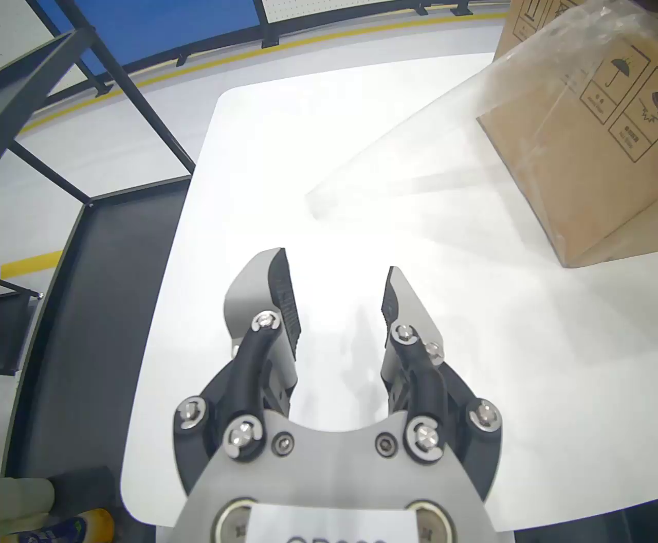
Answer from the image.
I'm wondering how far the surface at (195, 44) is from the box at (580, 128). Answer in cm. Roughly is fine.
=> 254
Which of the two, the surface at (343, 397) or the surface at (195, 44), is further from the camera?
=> surface at (195, 44)
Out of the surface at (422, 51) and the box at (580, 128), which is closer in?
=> box at (580, 128)
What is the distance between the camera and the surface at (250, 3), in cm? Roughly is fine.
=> 154
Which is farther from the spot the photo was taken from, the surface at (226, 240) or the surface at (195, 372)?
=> surface at (226, 240)
